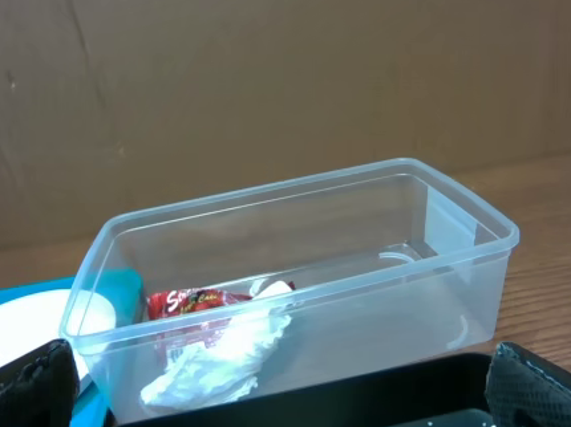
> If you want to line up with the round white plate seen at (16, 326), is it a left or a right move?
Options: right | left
left
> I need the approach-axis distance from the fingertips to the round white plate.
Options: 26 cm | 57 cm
26 cm
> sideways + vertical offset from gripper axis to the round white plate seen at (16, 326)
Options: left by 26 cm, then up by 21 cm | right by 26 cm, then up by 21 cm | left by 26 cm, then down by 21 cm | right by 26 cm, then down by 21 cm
left by 26 cm, then down by 21 cm
